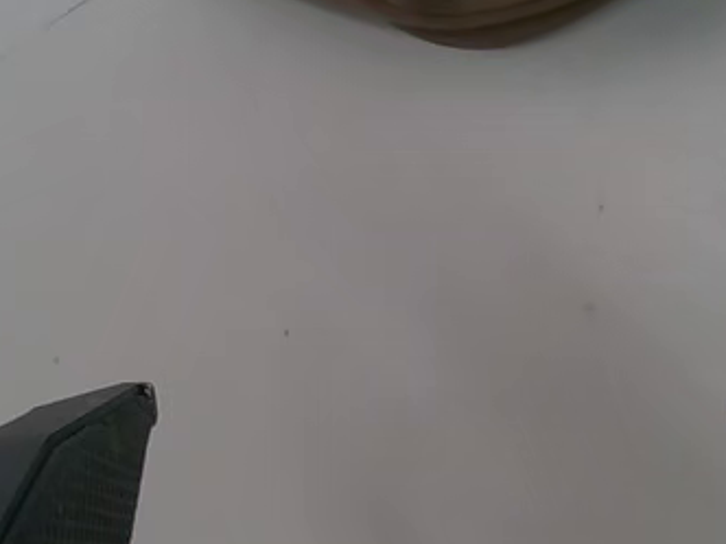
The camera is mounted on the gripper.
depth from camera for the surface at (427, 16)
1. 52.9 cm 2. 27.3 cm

2

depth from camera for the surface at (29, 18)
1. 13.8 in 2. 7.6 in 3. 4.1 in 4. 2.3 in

1

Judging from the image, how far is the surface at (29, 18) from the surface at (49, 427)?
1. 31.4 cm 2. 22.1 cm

1

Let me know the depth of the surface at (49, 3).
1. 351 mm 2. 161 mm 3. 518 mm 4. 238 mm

1

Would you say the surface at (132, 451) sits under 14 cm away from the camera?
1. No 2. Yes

2

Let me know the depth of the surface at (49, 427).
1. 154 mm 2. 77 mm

2

